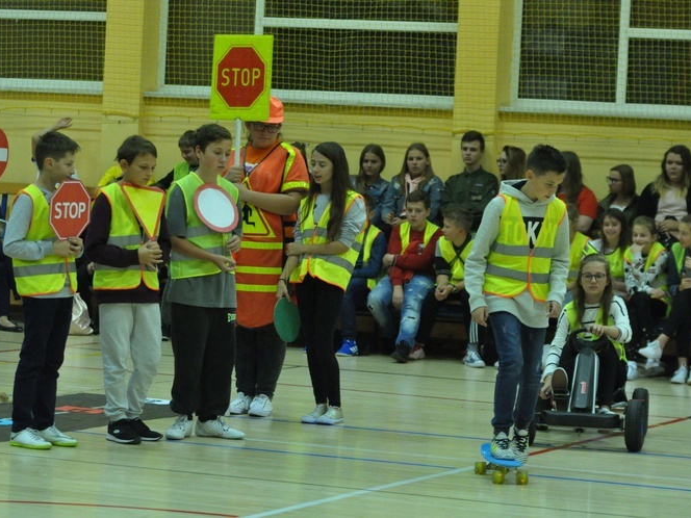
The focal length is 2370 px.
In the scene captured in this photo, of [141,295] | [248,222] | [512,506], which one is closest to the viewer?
[512,506]

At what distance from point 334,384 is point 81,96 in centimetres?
1483

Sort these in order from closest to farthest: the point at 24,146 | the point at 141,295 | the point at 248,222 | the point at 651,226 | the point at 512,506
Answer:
the point at 512,506
the point at 141,295
the point at 248,222
the point at 651,226
the point at 24,146

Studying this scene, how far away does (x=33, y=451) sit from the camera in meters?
11.6

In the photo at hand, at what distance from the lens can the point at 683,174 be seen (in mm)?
23009

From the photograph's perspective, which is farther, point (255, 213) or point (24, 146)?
point (24, 146)

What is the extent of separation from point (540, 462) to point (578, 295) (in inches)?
82.9

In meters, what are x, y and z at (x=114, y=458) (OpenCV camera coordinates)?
(-1.11, 0.96, 11.41)

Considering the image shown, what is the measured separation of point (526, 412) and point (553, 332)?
37.1 feet

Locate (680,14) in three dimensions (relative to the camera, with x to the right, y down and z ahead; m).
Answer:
(3.59, -2.63, 25.44)

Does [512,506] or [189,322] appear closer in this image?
[512,506]

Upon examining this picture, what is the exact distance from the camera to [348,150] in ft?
88.2

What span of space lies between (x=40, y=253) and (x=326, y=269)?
2.53 meters

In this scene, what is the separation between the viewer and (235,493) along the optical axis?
392 inches

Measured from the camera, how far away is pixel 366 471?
11328mm

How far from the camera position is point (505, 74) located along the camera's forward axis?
85.5 feet

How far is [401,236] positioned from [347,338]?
114 centimetres

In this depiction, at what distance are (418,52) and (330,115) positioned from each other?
1.25 m

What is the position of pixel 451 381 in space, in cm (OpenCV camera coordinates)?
(87, 101, 1949)

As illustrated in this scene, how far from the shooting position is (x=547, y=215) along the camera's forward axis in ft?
37.5

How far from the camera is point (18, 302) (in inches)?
1063

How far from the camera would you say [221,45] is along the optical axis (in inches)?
624

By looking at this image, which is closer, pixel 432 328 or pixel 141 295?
pixel 141 295
